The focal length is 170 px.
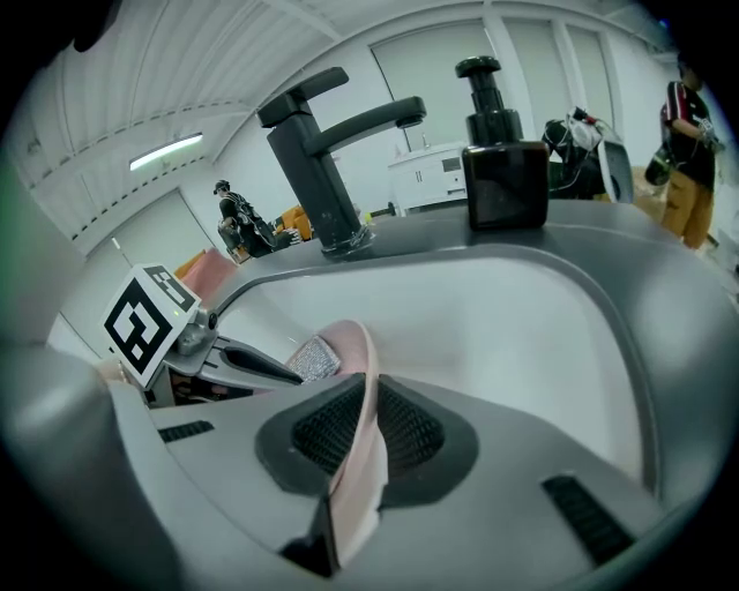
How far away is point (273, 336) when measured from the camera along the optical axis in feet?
0.945

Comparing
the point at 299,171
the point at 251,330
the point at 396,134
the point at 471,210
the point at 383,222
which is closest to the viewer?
the point at 471,210

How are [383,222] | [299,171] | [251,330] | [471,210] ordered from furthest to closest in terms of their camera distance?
[251,330], [383,222], [299,171], [471,210]

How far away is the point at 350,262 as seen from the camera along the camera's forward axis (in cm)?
17.5

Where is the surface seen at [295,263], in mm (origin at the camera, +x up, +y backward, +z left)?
(39, -232, 107)

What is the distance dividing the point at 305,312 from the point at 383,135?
108.17 inches

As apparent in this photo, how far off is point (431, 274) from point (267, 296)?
262 mm

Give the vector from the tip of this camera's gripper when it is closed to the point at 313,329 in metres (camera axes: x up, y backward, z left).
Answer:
(-0.006, -0.154, 0.083)

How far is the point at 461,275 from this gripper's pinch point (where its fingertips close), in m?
0.111

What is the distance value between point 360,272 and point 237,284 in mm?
278

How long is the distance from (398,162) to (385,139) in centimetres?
59.6

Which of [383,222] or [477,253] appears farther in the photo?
[383,222]

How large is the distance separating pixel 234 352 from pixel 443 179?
2346 mm

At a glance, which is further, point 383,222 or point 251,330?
point 251,330

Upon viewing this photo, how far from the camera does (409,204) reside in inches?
83.27

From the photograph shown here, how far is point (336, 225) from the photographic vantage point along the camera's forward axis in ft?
0.603

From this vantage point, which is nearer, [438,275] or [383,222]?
[438,275]

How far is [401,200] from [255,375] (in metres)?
2.393

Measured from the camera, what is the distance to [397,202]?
213.9 centimetres

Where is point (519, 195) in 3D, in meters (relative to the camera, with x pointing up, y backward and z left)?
(0.072, -0.098, -0.110)

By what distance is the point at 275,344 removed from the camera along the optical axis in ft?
0.943

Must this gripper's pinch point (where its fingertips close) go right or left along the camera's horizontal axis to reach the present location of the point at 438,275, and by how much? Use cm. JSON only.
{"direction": "right", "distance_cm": 6.5}

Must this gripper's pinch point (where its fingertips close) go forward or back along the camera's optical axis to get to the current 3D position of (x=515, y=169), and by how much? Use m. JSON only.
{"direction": "back", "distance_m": 0.020}

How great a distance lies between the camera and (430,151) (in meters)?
1.613

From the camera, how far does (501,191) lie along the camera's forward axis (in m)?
0.102

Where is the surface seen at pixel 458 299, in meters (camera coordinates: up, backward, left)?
(-0.007, -0.146, -0.078)

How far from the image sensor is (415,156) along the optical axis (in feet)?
5.553
